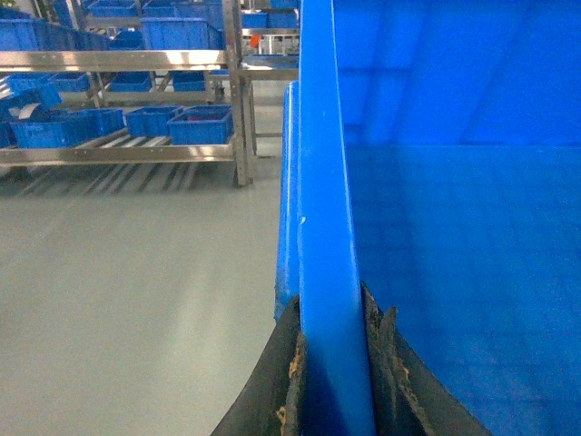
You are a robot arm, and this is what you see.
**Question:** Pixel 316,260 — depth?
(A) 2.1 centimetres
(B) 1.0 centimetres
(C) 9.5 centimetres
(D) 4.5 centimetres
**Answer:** (C)

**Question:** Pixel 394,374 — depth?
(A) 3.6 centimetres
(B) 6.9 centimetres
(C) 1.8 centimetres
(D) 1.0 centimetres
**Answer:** (B)

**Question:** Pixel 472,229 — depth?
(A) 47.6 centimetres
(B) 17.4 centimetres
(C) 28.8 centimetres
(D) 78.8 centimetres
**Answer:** (C)

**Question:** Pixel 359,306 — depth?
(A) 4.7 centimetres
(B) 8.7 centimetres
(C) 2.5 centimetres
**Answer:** (B)

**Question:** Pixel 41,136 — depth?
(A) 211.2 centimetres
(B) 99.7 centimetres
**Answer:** (A)

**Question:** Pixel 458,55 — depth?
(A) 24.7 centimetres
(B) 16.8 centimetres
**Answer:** (A)

